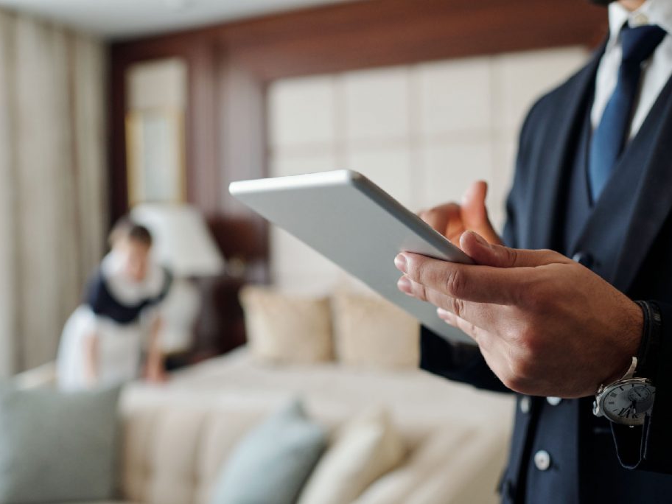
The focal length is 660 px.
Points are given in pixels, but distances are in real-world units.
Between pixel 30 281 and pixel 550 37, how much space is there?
3.43m

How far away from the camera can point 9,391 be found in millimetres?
2337

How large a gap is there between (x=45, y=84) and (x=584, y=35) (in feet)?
10.8

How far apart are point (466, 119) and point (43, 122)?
8.78 feet

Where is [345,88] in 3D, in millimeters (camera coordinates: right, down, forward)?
(56, -1006, 4059)

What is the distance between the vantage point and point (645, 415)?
2.10 feet

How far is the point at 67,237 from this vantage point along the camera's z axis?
14.5ft

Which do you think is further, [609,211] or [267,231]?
[267,231]

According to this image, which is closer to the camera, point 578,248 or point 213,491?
point 578,248

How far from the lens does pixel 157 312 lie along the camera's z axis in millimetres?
3547

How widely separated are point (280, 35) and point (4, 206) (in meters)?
2.00

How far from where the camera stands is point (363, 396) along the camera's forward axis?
9.36ft

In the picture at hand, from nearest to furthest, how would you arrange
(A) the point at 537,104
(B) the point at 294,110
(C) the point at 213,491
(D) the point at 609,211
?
(D) the point at 609,211
(A) the point at 537,104
(C) the point at 213,491
(B) the point at 294,110

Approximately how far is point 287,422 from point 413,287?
1.45 m

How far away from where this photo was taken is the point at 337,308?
11.6ft

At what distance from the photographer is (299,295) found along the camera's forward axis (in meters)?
3.75

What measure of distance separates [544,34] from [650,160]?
3.14 meters

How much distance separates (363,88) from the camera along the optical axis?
158 inches

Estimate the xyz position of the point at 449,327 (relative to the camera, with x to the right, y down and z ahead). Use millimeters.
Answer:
(141, 93, 819)

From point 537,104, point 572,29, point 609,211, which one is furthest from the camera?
point 572,29

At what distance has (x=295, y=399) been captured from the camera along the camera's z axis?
2.08 m

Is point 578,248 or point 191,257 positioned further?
point 191,257

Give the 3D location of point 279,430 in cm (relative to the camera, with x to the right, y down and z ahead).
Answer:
(-16, 51, 190)
